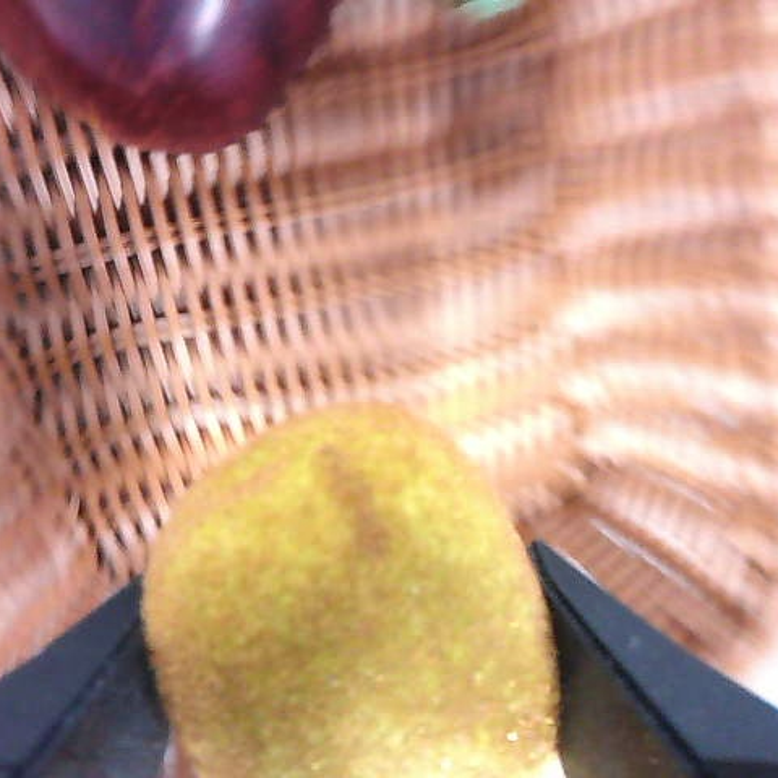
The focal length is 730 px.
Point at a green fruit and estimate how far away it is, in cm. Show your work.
Location: (347, 619)
Opposite edges: (145, 591), (538, 591)
Apparent size = 538 - 145 = 393 px
True size ≈ 5.1 cm
Distance from the camera = focal length · true size / apparent size = 730 · 5.1 / 393 = 9.5 cm
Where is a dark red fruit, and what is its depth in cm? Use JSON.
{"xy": [172, 73], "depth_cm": 12.6}
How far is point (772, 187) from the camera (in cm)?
13.7
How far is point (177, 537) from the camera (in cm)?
9.6
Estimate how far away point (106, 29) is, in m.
0.118
